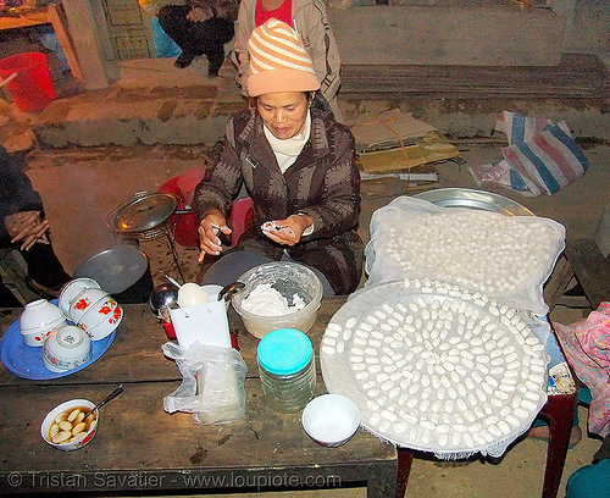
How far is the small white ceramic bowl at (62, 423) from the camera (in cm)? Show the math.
Opposite edges: (40, 425), (98, 425)
True span: about 18.4 cm
Span in pixels = 98 - 40 = 58 px
Focal length: about 480 px
Distance = focal length * true span / span in pixels = 480 * 18.4 / 58 = 152.3 cm
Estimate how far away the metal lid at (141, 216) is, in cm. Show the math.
Opposite edges: (112, 224), (177, 199)
True span: about 41.7 cm
Span in pixels = sqrt((177 - 112)^2 + (224 - 199)^2) = 70 px
Distance = focal length * true span / span in pixels = 480 * 41.7 / 70 = 285.9 cm
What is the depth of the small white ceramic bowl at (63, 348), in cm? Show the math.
Opposite edges: (42, 348), (91, 348)
True span: about 17.2 cm
Span in pixels = 91 - 42 = 49 px
Distance = focal length * true span / span in pixels = 480 * 17.2 / 49 = 168.5 cm
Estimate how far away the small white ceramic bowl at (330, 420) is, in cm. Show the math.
Opposite edges: (300, 420), (360, 420)
True span: about 18.5 cm
Span in pixels = 360 - 300 = 60 px
Distance = focal length * true span / span in pixels = 480 * 18.5 / 60 = 148.0 cm
